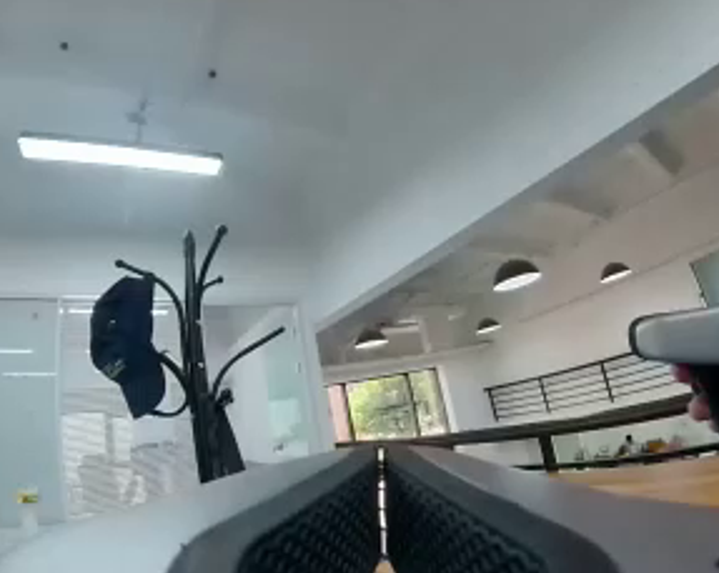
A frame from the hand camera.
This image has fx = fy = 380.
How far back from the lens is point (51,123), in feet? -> 7.6
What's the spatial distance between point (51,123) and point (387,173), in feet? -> 8.6
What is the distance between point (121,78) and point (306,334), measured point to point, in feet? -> 8.5
